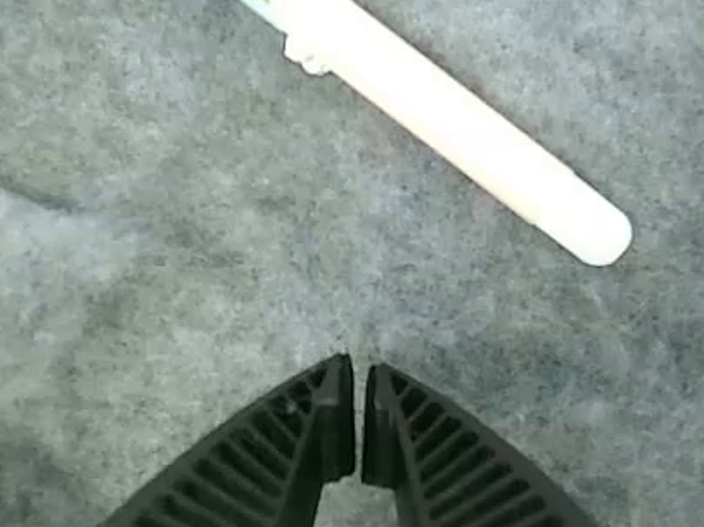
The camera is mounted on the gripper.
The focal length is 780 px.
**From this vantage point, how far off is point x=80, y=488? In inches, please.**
5.5 inches.

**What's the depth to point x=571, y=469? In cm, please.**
13.8 centimeters.

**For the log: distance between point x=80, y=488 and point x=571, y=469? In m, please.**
0.086 meters.

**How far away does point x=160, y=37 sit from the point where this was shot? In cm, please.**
14.8 centimeters.

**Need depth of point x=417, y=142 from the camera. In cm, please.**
14.5 centimeters.

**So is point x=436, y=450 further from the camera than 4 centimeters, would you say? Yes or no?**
Yes.

